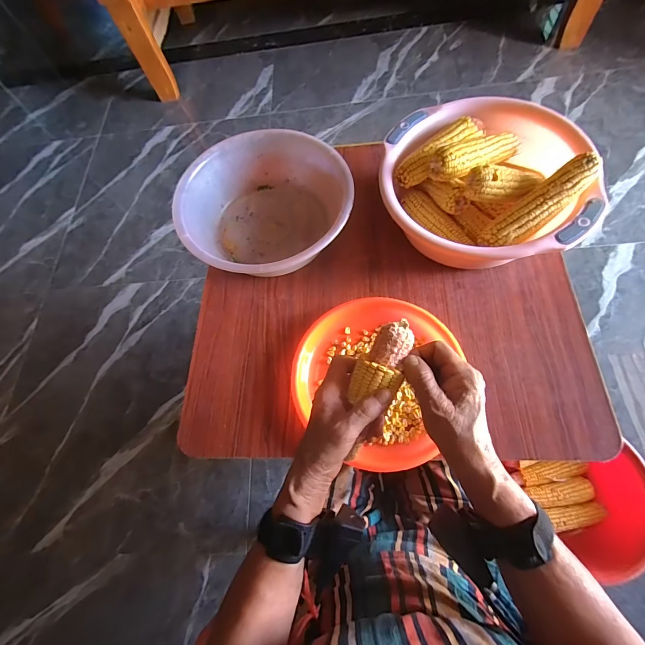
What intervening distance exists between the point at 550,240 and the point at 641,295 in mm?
909

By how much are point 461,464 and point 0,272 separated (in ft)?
4.764

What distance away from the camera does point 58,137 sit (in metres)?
1.383

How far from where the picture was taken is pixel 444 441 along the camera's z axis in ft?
0.939

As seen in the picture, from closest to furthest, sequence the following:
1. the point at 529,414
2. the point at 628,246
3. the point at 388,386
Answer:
the point at 388,386 < the point at 529,414 < the point at 628,246

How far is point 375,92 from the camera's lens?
1.383 meters

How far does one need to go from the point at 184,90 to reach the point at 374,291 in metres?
1.630

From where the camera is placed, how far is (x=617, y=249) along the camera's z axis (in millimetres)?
1051

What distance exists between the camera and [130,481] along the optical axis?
2.808ft

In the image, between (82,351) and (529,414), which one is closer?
(529,414)

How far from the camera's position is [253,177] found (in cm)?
62.1

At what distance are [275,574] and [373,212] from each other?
1.721 ft

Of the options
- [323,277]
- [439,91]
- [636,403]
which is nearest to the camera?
[323,277]

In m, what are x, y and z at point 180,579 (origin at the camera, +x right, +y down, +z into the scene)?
(-0.333, 0.604, 0.775)

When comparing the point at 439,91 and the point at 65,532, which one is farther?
the point at 439,91

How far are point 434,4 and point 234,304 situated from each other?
6.026 ft

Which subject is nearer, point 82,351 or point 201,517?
point 201,517

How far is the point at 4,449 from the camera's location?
0.866 metres

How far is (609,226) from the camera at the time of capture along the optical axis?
1.083 m

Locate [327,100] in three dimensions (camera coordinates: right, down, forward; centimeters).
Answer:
(2.1, -92.8, 137.6)

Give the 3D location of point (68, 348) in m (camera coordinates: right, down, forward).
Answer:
(-0.755, 0.078, 0.981)

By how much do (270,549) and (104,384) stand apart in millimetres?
852

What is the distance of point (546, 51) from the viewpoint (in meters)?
1.414
